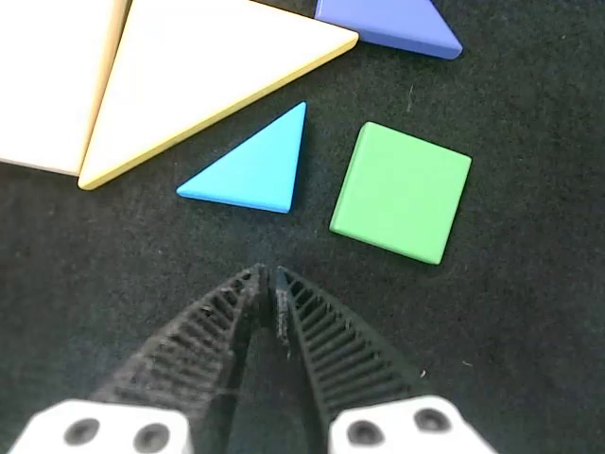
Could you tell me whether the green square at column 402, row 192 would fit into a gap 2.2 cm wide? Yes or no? no
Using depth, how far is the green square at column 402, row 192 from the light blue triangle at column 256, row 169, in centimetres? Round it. I'd say 4 cm.
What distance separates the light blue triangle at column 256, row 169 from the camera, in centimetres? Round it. It's about 13 cm away.
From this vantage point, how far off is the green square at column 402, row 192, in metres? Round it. The camera is 0.13 m from the green square at column 402, row 192.
